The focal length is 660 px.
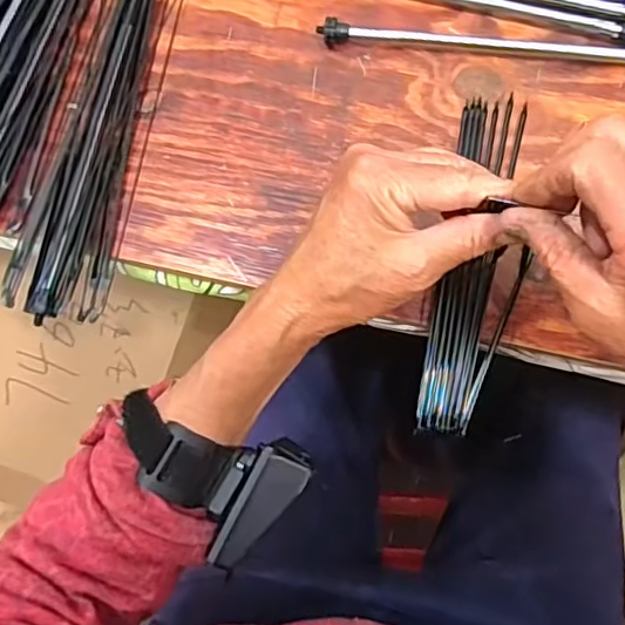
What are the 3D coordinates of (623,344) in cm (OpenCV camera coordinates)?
(13.5, 1.2, 27.5)

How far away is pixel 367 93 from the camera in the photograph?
1.541 feet

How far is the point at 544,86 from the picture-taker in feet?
1.482

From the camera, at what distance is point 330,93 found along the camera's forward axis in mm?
473

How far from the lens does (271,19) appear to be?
0.490 metres

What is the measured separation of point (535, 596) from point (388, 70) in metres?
0.423

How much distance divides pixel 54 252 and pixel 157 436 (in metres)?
0.180

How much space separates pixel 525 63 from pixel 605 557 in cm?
42.1

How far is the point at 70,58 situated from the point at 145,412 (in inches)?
11.67

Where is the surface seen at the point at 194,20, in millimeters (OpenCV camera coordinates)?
(-87, -226, 499)

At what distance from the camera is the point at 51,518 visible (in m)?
0.347

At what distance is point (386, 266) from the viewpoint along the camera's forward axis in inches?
12.39

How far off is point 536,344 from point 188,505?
241 millimetres

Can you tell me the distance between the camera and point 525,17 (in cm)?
46.2

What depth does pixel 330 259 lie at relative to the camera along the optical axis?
319 millimetres

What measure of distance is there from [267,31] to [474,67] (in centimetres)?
15.8

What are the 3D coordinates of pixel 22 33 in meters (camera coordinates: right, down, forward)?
(-0.210, -0.209, 0.493)

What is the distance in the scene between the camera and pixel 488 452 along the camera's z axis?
0.636 m
